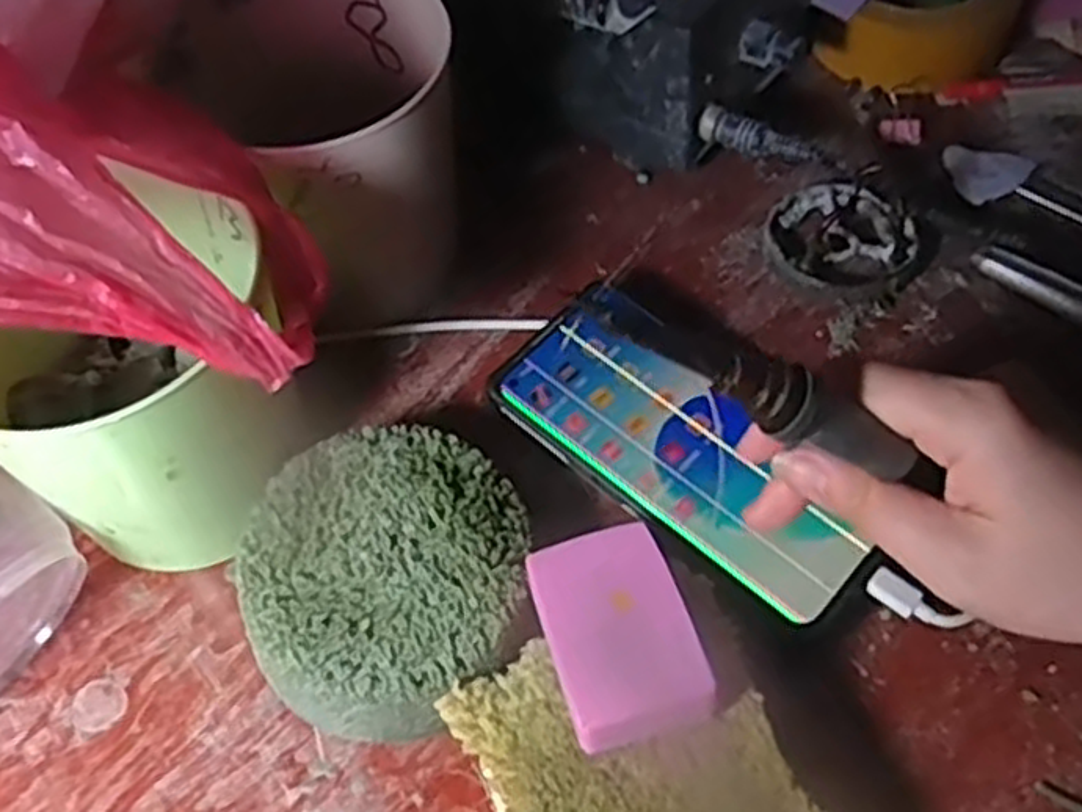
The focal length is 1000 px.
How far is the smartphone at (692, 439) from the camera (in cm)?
38.7
